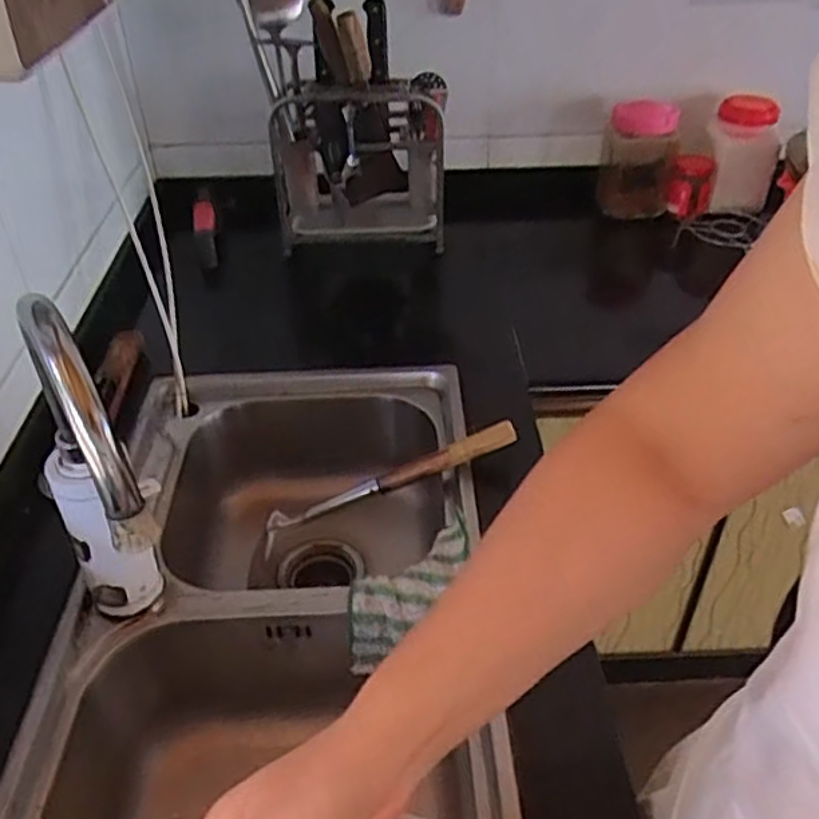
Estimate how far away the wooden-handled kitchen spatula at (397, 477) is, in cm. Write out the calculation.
Endpoints: (267, 529), (515, 430)
True span ≈ 30.4 cm
Span in the image = √((515 − 267)² + (529 − 430)²) = 267 px
Focal length ≈ 770 px
Depth = focal length × true span ÷ span in the image = 770 × 30.4 ÷ 267 = 87.7 cm
